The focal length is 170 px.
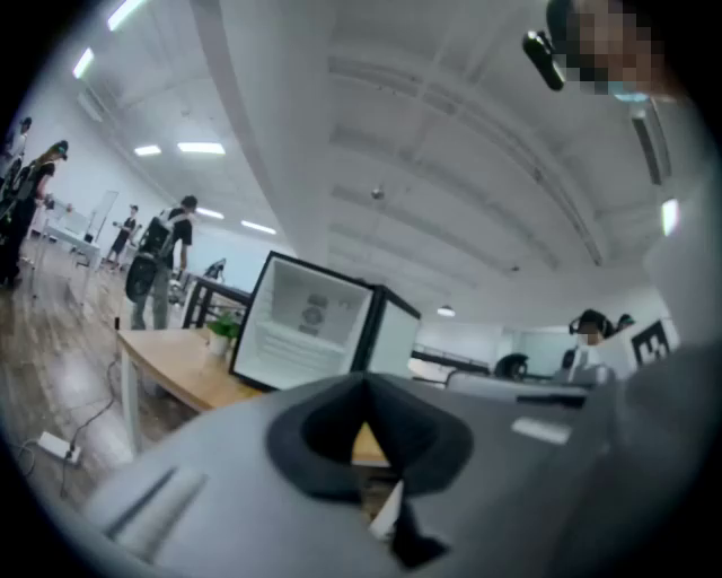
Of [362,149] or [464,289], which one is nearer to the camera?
[362,149]

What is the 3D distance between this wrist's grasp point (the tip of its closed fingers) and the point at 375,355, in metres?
0.467

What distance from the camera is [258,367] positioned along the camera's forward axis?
0.536 m

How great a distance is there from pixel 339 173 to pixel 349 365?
3189mm

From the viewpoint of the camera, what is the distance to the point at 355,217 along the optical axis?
365.4 cm

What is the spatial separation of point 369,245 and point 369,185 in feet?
5.373

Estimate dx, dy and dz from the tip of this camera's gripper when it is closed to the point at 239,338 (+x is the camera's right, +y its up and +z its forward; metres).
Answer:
(-0.413, -0.112, 0.369)

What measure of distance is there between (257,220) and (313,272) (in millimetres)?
4452

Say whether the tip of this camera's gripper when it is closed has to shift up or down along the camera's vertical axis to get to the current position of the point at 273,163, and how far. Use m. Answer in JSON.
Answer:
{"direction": "up", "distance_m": 1.266}

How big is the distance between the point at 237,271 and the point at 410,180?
4464mm

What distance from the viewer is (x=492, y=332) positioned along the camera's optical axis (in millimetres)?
4827

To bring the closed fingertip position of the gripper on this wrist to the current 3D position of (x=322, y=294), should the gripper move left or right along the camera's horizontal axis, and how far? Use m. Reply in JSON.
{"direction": "left", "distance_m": 0.190}

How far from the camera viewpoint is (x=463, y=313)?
5.063 m

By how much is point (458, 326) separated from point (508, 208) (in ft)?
13.376

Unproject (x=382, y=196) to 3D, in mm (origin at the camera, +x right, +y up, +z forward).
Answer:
(295, 1308, 2252)

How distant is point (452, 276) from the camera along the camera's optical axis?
4.193 meters

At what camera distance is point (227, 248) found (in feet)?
12.783

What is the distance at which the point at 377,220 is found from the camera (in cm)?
357.2

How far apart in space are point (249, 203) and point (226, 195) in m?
0.644

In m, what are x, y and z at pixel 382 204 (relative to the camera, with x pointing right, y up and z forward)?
(0.409, 1.658, 3.164)

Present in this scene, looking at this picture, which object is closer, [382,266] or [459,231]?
[459,231]

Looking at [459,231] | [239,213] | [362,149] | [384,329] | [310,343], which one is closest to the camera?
[384,329]

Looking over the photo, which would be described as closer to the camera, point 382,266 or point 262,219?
point 262,219

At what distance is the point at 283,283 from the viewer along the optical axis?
2.345 ft

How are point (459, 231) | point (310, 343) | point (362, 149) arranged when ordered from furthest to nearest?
point (459, 231) → point (362, 149) → point (310, 343)

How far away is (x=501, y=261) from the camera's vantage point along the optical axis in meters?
3.364

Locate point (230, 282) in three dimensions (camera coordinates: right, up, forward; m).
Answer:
(-3.380, 0.139, 3.727)
